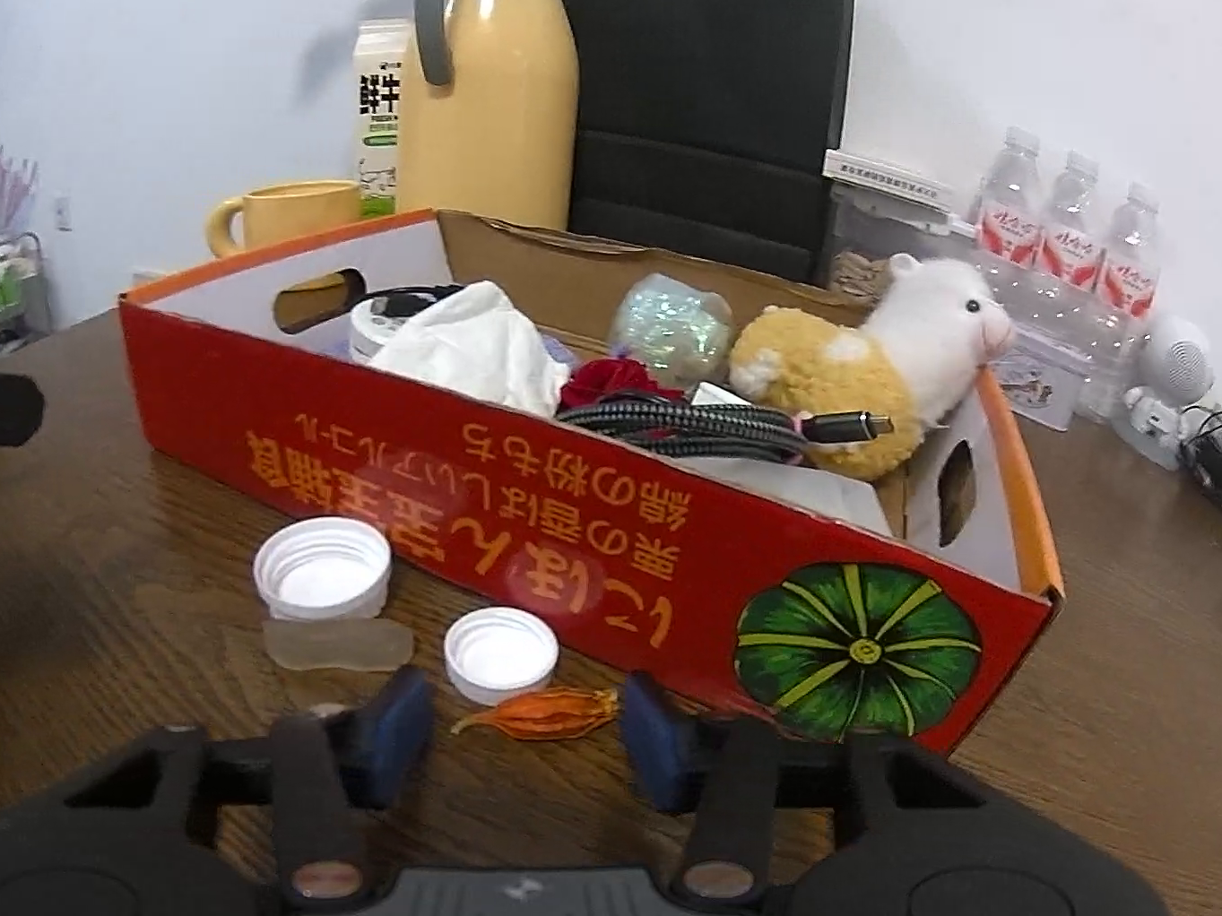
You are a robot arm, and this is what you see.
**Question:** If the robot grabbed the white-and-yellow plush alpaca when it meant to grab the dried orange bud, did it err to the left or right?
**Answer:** right

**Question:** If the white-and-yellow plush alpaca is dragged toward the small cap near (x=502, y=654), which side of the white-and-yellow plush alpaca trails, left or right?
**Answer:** right

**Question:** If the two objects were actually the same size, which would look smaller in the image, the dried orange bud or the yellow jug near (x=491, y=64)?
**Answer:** the yellow jug

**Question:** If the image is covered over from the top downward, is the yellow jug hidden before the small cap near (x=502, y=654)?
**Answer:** yes

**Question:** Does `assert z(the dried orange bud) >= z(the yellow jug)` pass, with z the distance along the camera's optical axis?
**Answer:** no

